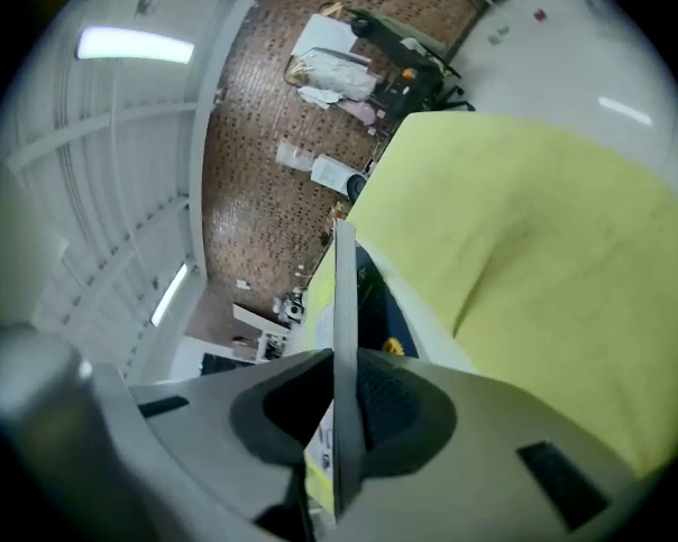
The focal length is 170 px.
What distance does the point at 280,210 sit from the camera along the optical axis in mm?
2576

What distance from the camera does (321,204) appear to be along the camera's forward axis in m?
2.535

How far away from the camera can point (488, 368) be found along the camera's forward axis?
8.2 centimetres

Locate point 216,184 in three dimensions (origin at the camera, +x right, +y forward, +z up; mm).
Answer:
(-1925, 2166, 1339)

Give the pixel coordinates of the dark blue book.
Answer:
(381, 317)

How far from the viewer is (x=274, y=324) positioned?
15.430 feet

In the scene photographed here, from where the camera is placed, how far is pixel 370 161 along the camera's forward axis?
6.610 feet

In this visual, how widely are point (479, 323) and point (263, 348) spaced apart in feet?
15.601

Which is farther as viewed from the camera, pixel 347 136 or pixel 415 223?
pixel 347 136

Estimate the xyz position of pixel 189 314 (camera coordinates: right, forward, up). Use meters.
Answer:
(-3.219, 2.937, -0.940)

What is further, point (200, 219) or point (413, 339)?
point (200, 219)

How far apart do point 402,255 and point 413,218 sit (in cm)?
5.1

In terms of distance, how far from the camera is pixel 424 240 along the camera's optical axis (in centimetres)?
17.6

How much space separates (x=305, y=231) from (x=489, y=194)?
2930 millimetres

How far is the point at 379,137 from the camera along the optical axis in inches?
71.71

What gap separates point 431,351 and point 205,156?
3169 mm

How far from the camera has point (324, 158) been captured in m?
1.839

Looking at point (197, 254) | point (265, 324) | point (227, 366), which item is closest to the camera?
point (197, 254)
